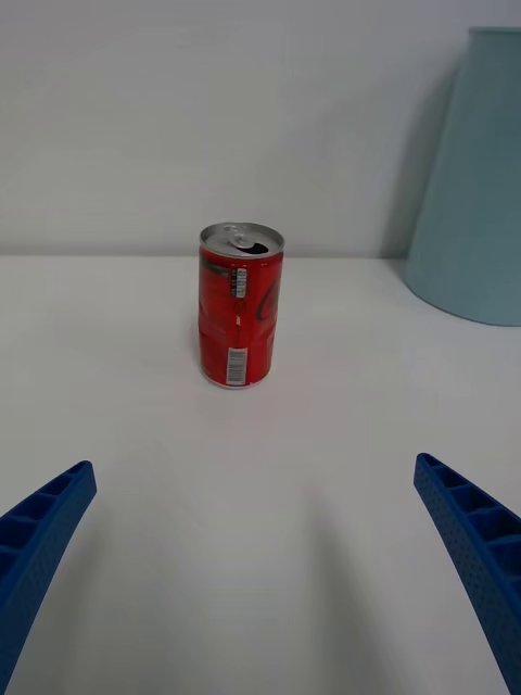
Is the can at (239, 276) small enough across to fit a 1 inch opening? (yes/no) No
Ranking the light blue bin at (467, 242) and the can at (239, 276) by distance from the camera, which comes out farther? light blue bin
